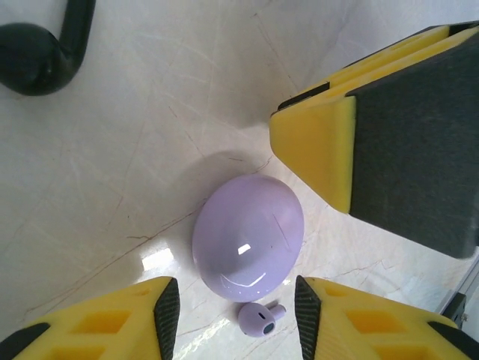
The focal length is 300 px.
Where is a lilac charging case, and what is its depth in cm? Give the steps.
Pixel: (248, 238)
Edges: (224, 298), (269, 177)
Apparent span = sqrt((269 - 224)^2 + (298 - 177)^2) = 129 px
Real span: about 4.7 cm
Depth = focal length * real span / apparent span = 300 * 4.7 / 129 = 10.9 cm
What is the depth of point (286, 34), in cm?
12.5
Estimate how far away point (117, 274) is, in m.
0.095
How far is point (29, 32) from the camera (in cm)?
6.4
